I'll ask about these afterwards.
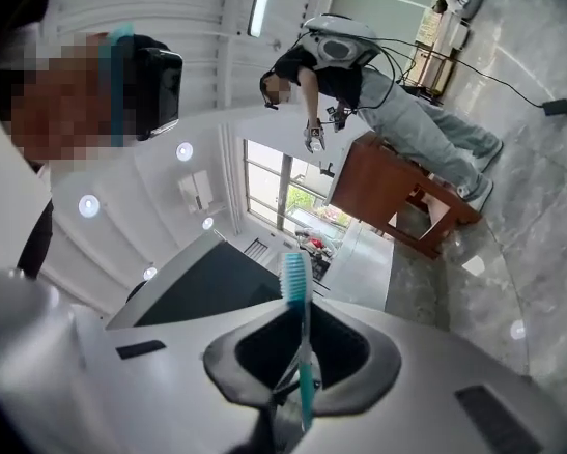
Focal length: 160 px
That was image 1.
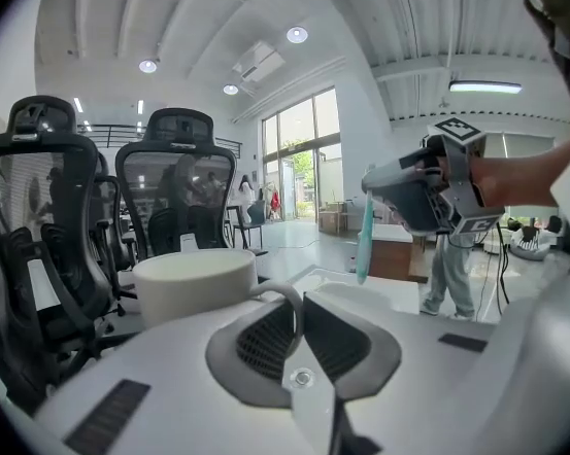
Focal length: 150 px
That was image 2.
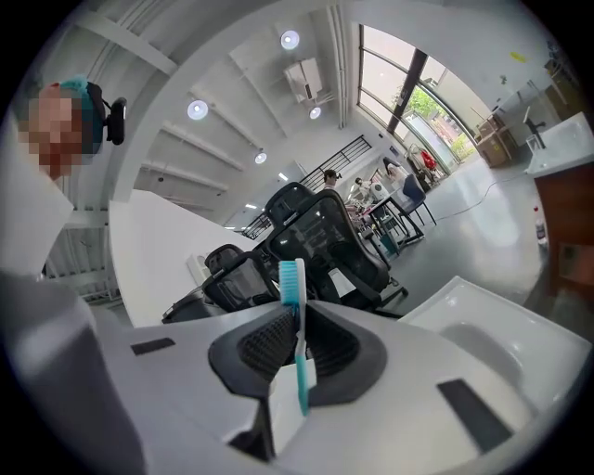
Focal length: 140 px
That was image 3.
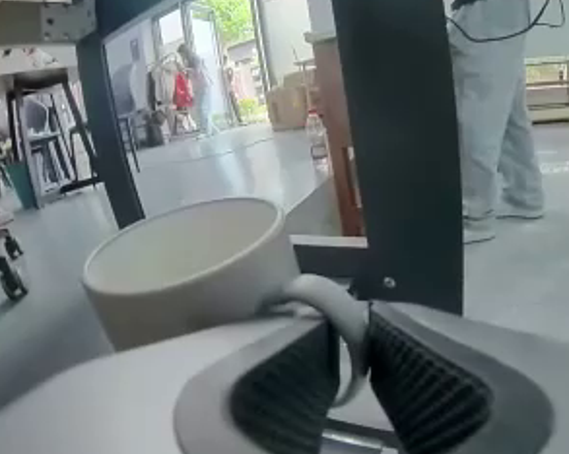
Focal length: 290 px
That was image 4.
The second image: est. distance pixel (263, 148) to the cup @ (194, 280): 23.0 feet
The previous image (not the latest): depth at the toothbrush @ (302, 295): 0.3 feet
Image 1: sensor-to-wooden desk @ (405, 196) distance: 2.0 feet
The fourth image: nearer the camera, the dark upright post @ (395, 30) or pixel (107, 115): the dark upright post @ (395, 30)
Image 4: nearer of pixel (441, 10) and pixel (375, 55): pixel (441, 10)
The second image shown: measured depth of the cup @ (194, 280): 0.3 feet
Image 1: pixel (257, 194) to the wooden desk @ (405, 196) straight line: 20.4 feet
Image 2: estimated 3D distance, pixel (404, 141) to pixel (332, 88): 10.2 feet
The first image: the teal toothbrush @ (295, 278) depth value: 0.3 feet
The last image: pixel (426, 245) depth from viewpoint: 0.6 feet
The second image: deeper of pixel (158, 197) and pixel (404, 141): pixel (404, 141)
